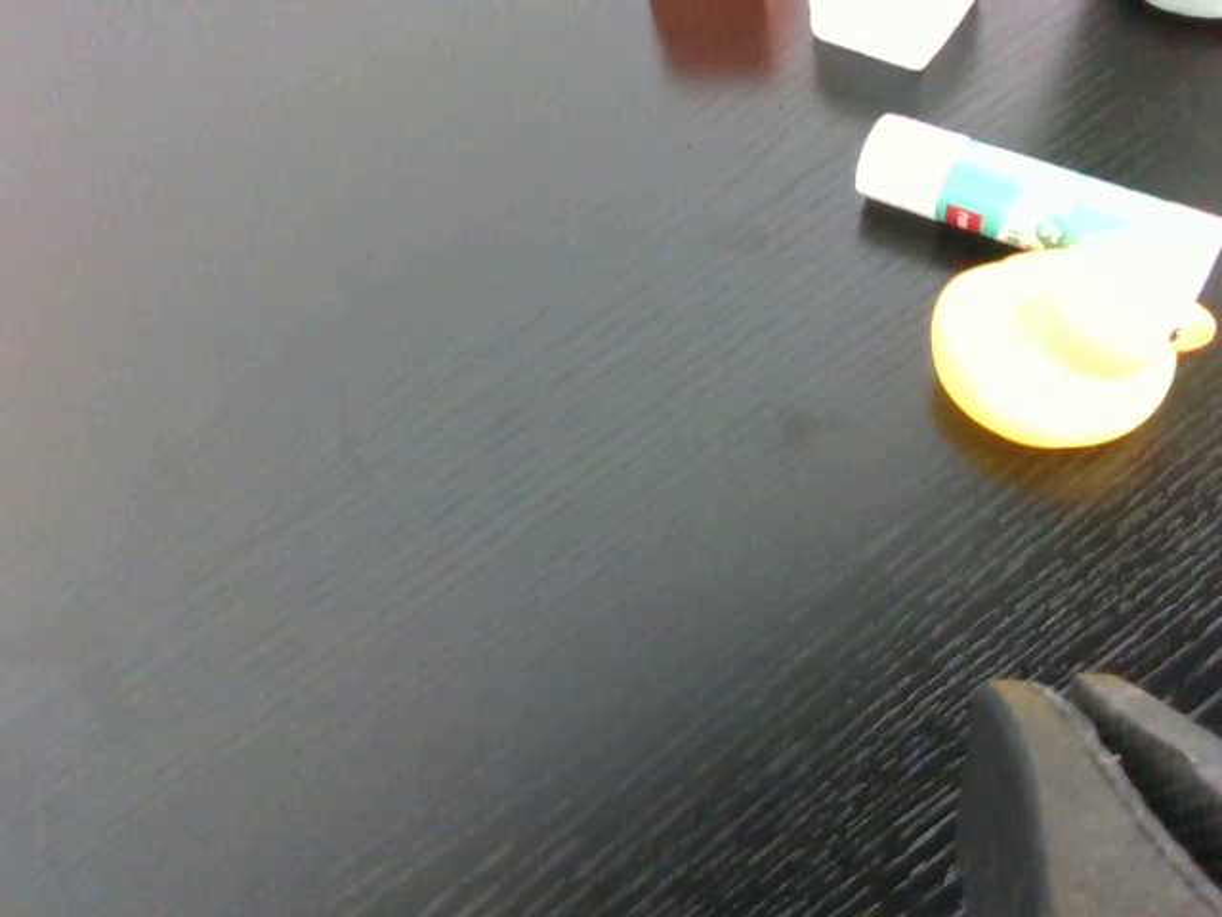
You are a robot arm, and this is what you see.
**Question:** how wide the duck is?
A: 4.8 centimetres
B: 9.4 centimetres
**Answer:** A: 4.8 centimetres

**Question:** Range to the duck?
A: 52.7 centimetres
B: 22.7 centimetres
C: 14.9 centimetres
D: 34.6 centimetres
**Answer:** B: 22.7 centimetres

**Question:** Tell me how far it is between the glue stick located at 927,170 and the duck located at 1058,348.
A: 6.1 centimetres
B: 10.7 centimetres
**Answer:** A: 6.1 centimetres

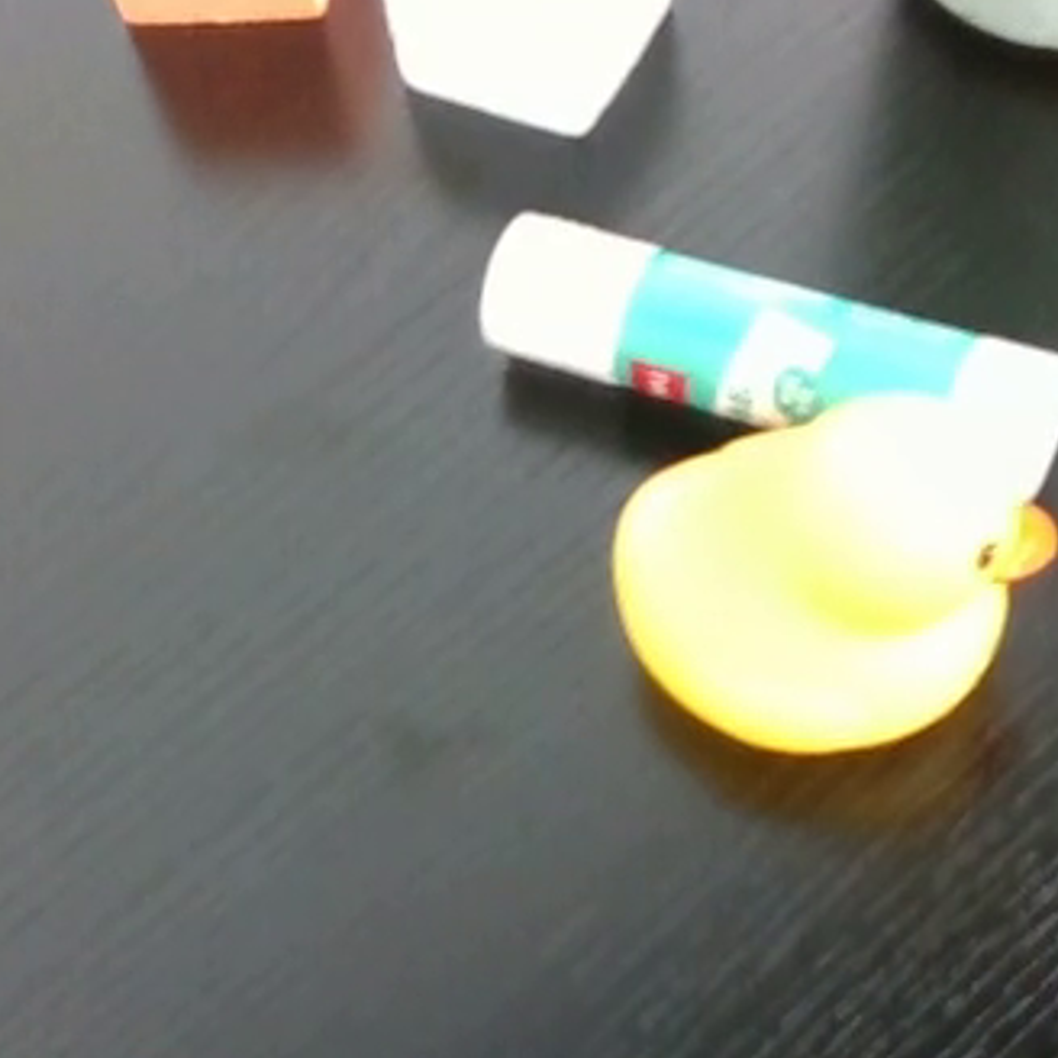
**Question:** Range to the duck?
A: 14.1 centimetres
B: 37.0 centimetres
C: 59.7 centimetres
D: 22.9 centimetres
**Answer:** D: 22.9 centimetres

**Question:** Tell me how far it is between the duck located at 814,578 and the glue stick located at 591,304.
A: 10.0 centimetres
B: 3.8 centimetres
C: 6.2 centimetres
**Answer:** C: 6.2 centimetres

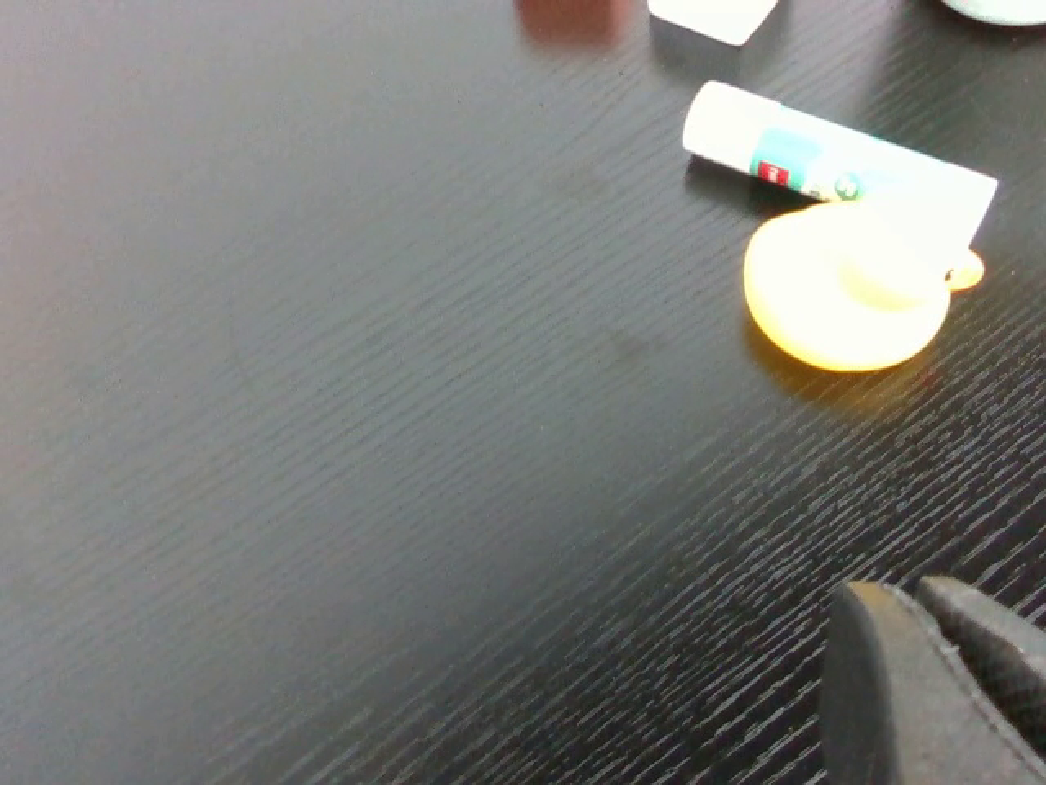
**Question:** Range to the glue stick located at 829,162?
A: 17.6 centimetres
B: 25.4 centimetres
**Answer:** B: 25.4 centimetres

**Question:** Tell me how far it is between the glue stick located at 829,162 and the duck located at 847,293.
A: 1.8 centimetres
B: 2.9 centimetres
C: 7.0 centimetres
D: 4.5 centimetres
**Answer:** D: 4.5 centimetres

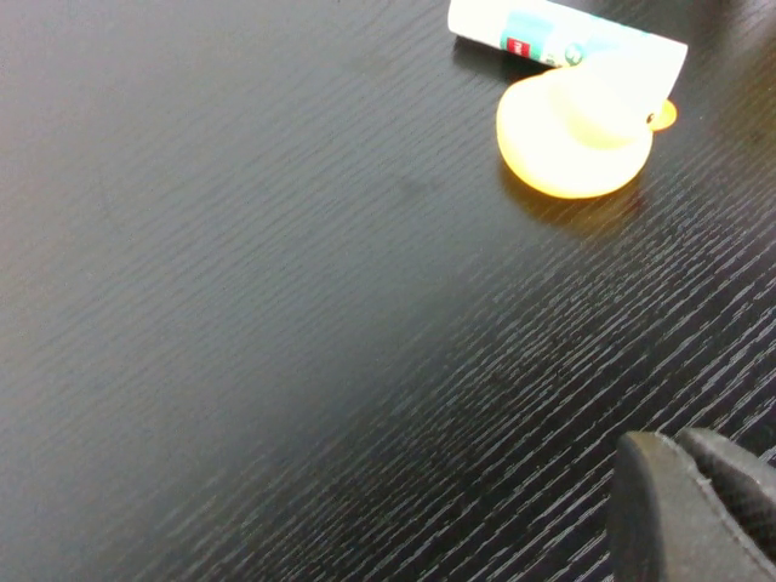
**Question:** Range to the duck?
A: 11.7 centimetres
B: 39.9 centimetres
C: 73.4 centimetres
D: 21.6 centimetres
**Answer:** D: 21.6 centimetres

